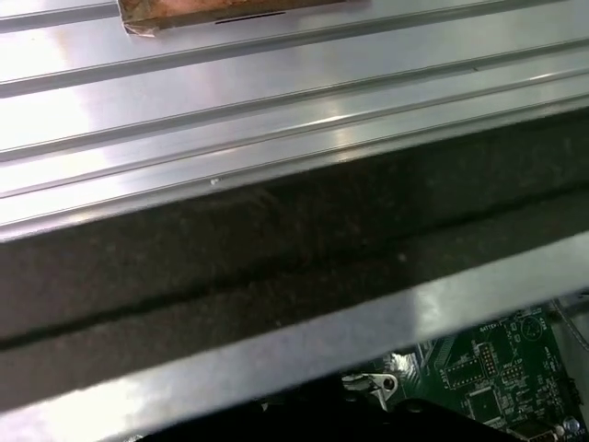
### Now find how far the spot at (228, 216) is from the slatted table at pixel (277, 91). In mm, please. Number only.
206

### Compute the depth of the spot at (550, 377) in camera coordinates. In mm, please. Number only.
189

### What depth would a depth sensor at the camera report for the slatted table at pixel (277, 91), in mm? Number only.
222

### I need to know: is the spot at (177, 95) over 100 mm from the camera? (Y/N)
Y.

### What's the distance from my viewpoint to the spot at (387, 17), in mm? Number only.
235

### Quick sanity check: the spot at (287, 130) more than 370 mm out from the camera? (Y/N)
N.

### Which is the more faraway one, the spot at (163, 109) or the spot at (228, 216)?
spot at (163, 109)

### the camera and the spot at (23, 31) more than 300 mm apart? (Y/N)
N.

